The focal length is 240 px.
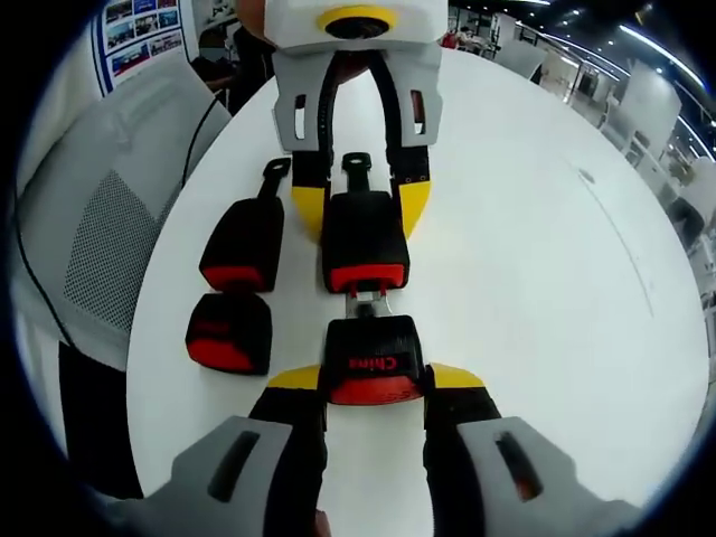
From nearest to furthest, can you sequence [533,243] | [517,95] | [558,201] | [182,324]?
[182,324] < [533,243] < [558,201] < [517,95]

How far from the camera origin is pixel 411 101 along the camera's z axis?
0.104m

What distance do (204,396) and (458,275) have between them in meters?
0.194

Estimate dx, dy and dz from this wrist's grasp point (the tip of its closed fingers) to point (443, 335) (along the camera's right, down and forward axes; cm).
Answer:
(4.6, -2.0, 1.2)

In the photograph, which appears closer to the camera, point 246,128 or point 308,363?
point 308,363

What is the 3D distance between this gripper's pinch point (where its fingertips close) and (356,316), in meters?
0.036

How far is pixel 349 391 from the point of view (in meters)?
0.100

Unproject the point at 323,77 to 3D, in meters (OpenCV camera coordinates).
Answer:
(-0.021, -0.100, 0.094)

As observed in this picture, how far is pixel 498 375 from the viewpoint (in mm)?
122

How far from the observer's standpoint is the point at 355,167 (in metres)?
0.202

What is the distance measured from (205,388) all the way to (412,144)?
19.7 cm

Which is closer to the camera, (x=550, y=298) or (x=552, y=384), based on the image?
(x=552, y=384)

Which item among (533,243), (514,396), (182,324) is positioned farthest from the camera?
(533,243)

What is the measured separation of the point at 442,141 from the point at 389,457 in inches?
12.27

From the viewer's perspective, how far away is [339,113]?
0.970 feet

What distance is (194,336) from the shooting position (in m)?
0.106

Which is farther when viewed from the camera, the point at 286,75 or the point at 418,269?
the point at 418,269

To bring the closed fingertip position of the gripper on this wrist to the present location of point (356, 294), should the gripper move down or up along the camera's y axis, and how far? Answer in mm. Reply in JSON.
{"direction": "up", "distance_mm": 46}

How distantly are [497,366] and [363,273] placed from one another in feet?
0.345

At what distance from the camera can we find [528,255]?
172mm

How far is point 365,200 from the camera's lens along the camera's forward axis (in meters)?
0.153

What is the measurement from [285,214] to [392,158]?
10.6 centimetres

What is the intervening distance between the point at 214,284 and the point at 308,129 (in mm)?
114

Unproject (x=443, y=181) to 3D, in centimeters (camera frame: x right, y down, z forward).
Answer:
(7.9, -8.5, 21.4)

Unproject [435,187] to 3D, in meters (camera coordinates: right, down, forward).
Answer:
(0.069, -0.077, 0.210)

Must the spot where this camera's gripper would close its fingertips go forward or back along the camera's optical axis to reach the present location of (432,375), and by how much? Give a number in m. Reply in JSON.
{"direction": "back", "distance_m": 0.029}

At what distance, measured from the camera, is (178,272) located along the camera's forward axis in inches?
6.25
